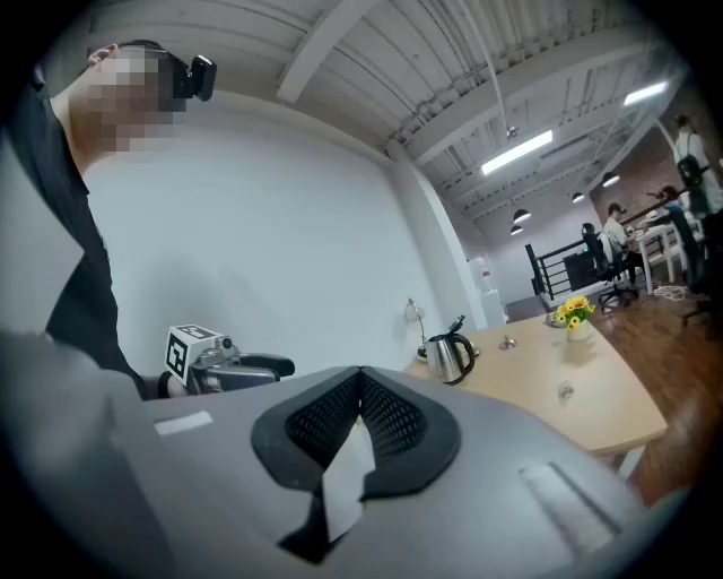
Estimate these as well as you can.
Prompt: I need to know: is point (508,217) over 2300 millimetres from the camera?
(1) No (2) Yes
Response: 2

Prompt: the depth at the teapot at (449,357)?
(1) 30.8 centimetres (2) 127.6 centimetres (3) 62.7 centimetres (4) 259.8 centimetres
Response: 3

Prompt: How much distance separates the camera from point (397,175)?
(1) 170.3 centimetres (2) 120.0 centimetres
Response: 1

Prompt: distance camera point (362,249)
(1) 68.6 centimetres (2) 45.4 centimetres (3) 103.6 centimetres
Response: 3

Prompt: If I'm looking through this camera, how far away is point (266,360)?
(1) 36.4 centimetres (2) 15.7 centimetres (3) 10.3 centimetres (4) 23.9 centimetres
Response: 4

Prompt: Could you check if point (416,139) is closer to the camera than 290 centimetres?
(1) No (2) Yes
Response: 2

